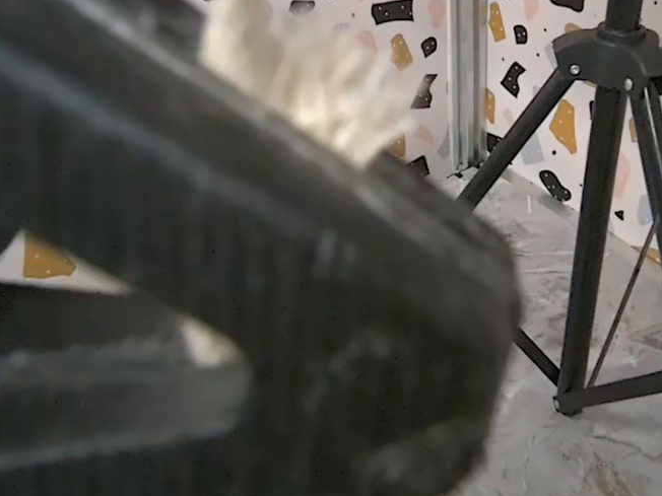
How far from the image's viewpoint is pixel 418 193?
0.044 metres

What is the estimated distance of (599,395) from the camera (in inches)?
17.11

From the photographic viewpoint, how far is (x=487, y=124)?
2.581 feet

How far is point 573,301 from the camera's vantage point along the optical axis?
440mm

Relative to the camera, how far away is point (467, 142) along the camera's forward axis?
2.619 feet

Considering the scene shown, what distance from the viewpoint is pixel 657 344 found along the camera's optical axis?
53.4cm

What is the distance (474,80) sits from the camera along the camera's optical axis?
2.496ft

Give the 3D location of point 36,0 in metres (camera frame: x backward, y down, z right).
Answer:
(-0.038, -0.012, -0.015)

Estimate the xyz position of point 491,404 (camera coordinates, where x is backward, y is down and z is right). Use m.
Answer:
(-0.045, 0.009, 0.011)

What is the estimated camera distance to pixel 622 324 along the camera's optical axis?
0.557 metres

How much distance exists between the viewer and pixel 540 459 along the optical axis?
471 mm
